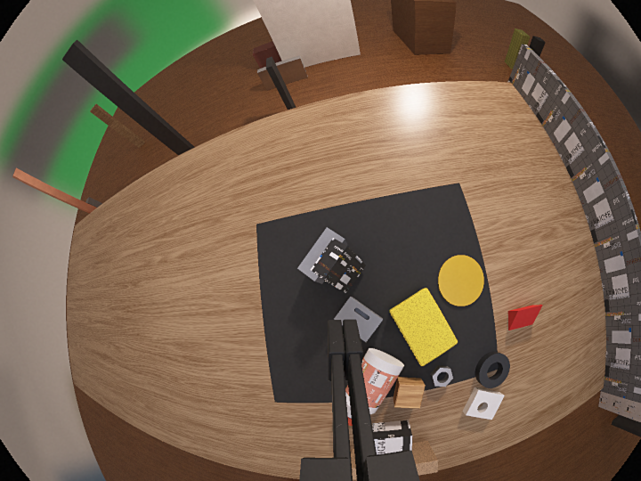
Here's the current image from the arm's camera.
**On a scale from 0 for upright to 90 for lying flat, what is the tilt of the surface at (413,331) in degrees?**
90

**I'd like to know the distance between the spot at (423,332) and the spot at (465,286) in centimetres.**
11.0

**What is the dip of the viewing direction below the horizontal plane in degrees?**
70

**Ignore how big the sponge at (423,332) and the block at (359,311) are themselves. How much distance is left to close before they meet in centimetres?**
1.5

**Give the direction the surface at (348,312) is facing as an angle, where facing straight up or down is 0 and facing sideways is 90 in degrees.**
0

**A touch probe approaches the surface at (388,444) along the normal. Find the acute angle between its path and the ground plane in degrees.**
90

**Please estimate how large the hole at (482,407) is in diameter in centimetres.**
2.1

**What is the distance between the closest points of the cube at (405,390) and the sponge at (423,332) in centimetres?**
2.9

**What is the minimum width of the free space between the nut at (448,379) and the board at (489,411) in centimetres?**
5.8

